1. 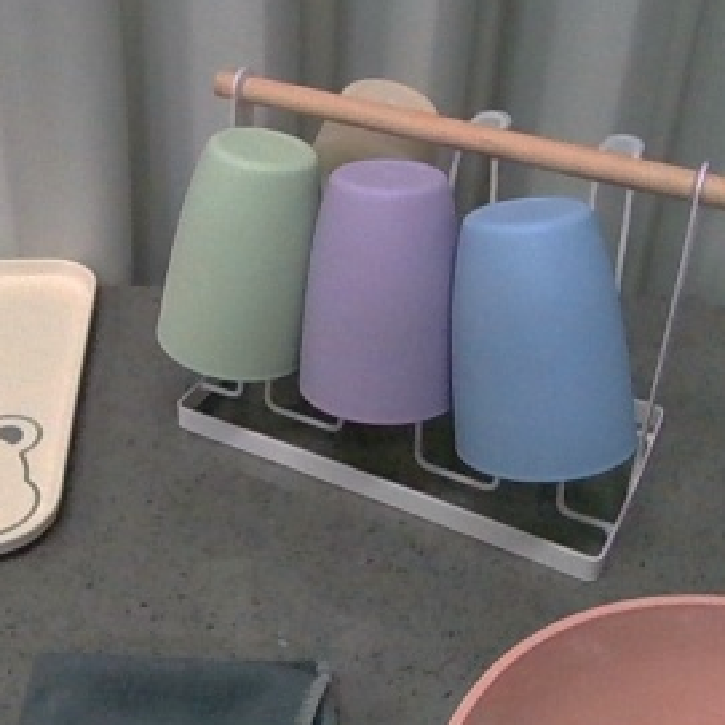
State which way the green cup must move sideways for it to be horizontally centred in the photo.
Right.
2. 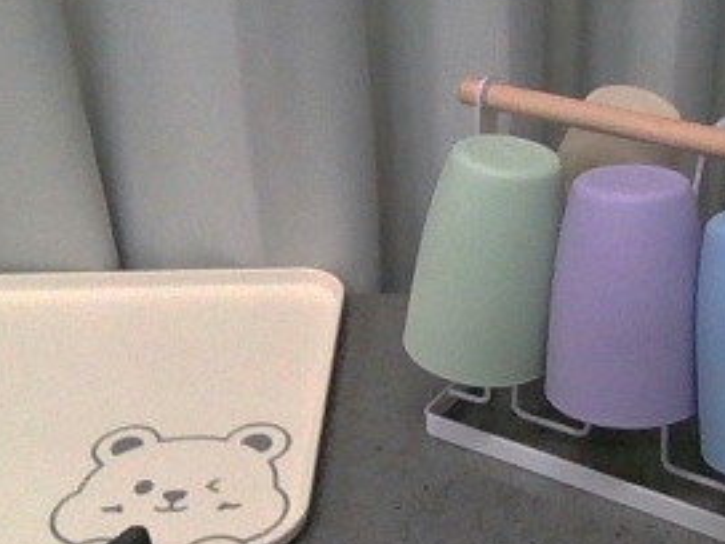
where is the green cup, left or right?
Right.
